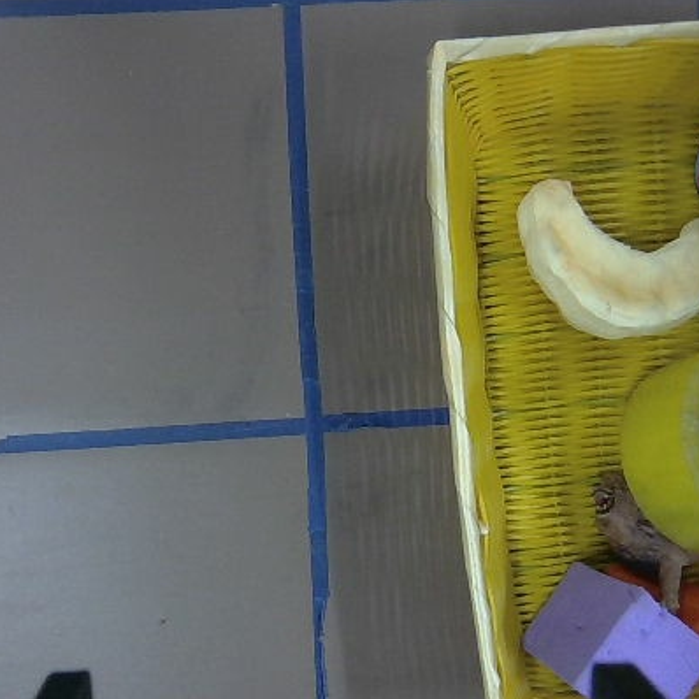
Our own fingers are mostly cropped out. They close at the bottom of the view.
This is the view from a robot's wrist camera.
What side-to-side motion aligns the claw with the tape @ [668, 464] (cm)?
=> 18 cm right
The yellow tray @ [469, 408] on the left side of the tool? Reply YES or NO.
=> NO
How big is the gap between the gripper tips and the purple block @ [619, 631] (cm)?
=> 30 cm
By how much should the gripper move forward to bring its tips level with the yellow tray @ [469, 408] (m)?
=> 0.25 m
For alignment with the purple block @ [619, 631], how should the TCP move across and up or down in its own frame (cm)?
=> 16 cm right; 9 cm down
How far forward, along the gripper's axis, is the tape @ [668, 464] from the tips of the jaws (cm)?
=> 25 cm
